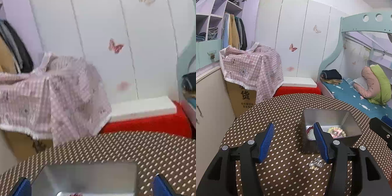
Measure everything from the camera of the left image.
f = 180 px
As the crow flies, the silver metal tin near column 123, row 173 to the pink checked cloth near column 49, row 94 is 73.2 cm.
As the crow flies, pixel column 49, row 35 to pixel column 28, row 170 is 141.8 cm.
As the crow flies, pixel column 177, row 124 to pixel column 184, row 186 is 112.5 cm.
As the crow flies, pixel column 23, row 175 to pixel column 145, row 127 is 107.4 cm.
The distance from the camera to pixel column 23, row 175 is 35.6 cm.
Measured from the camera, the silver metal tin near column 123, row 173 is 23.1 cm away.
